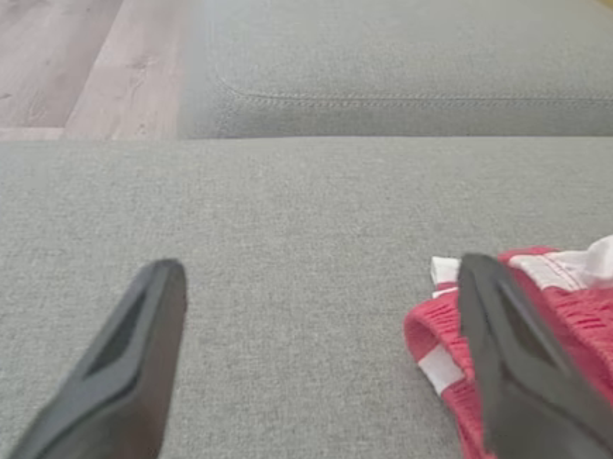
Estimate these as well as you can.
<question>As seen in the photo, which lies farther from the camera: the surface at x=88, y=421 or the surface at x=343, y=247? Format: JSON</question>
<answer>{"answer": "surface at x=343, y=247"}</answer>
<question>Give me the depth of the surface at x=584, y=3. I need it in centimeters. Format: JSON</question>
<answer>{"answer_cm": 87.9}</answer>
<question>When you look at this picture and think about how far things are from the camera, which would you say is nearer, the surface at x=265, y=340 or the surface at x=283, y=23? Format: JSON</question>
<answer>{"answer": "surface at x=265, y=340"}</answer>
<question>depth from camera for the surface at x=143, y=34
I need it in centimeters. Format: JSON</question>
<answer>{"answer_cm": 176.3}</answer>
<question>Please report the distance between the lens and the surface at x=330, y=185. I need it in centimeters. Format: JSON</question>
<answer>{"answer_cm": 41.4}</answer>
